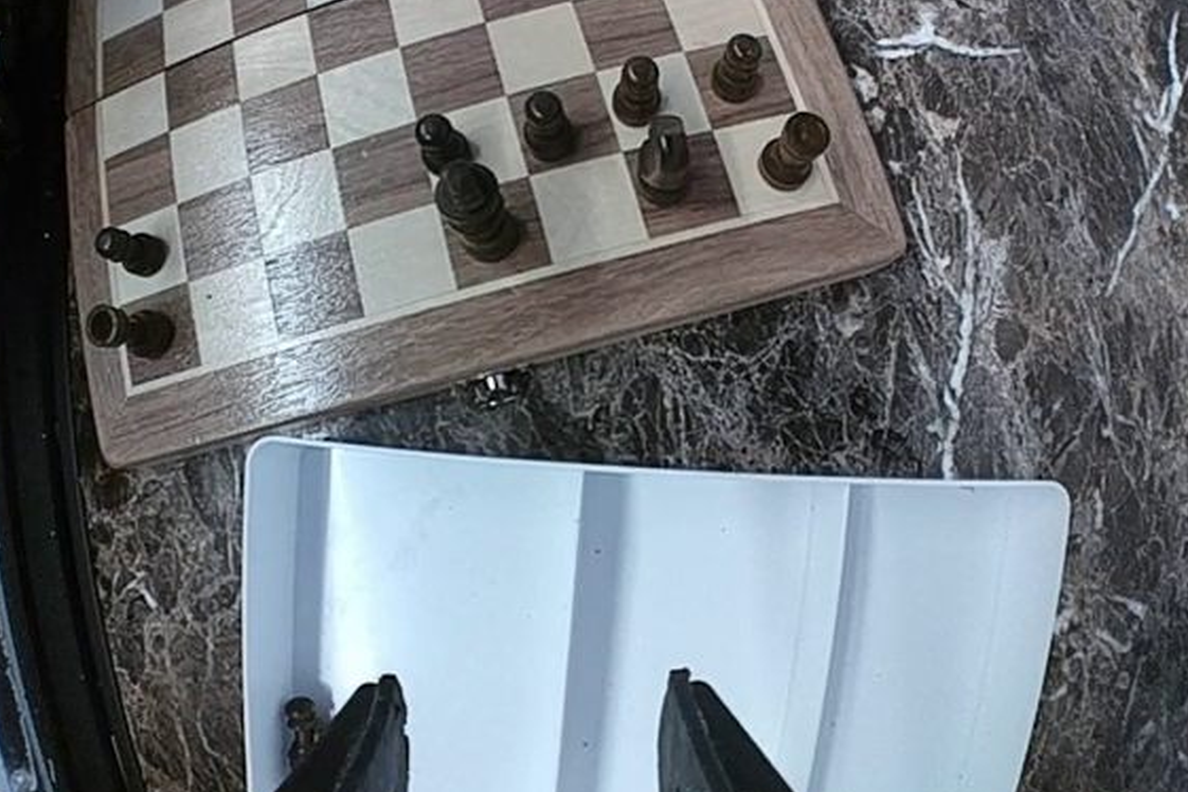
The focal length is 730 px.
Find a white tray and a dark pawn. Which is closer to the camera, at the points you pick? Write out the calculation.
White tray: at (869, 621), depth ≈ 22.2 cm
Dark pawn: at (469, 198), depth ≈ 17.5 cm
Comparison: 17.5 < 22.2
Closer to the camera: dark pawn
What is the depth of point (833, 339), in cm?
23.7
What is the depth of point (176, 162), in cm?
23.6
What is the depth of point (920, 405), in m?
0.232
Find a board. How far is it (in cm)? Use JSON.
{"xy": [257, 66], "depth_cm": 23.7}
